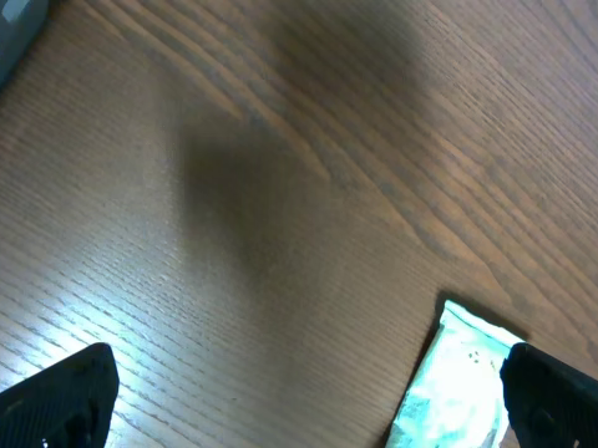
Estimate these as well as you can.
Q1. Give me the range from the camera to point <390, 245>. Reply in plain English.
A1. Its depth is about 0.258 m.

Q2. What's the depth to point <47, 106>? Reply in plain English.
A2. Roughly 0.207 m.

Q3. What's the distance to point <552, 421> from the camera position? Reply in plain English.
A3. Approximately 0.073 m.

